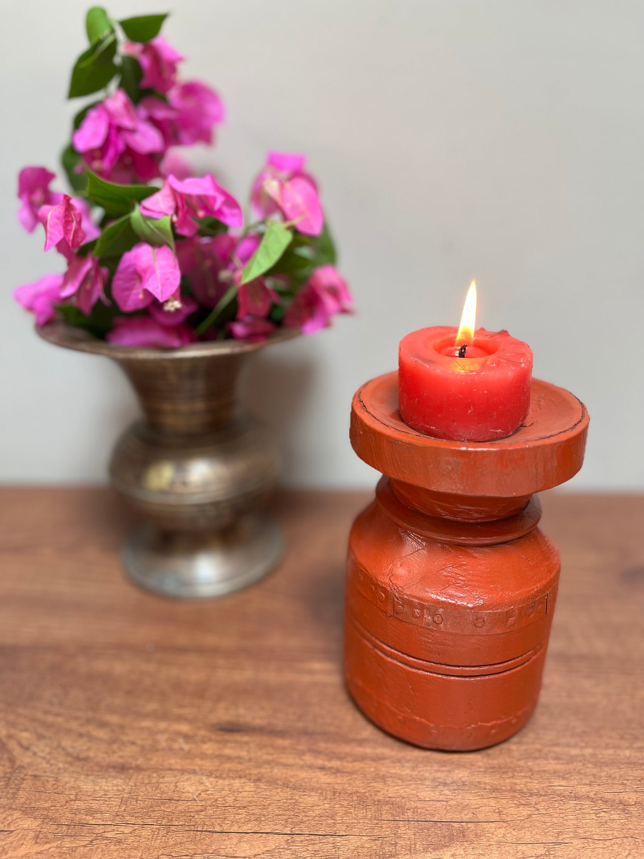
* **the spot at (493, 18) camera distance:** 48 cm.
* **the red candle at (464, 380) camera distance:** 34 cm.
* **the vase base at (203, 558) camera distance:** 49 cm.
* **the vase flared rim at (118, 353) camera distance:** 42 cm.
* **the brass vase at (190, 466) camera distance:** 47 cm.
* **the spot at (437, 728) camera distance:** 38 cm.
